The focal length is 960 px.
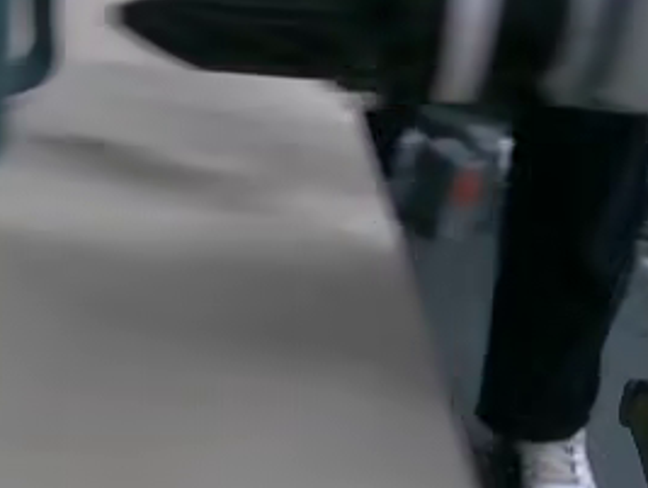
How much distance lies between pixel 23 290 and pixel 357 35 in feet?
0.405

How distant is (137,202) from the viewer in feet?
1.043

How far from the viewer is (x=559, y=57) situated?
11.68 inches

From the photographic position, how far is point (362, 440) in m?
0.241

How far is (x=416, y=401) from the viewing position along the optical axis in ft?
0.854

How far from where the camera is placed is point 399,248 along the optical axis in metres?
0.332

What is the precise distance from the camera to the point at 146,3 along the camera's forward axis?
1.017ft

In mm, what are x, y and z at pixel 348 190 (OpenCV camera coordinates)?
(8, -19, 366)

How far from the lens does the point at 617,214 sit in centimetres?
105.8

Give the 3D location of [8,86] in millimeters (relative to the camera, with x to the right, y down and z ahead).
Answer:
(-108, -54, 324)

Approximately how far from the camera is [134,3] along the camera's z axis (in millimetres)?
312

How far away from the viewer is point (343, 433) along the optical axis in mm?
242

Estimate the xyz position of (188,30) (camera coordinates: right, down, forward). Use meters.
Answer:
(-0.043, -0.067, 0.306)
